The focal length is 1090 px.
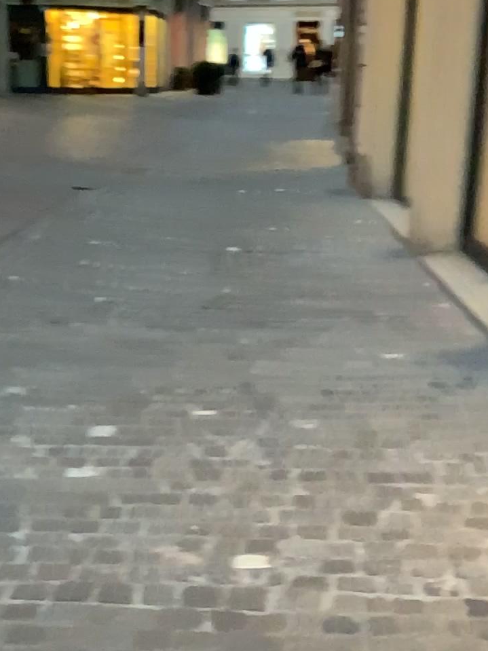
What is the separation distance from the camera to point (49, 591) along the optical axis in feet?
8.62

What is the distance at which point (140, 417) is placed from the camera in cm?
393

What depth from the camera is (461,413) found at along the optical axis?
158 inches

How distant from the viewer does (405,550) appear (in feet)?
9.51

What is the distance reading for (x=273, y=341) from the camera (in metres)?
5.01

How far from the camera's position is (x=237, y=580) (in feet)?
8.89

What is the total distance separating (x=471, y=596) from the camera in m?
2.65

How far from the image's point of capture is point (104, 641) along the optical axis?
94.5 inches

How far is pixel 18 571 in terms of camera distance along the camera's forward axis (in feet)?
8.95
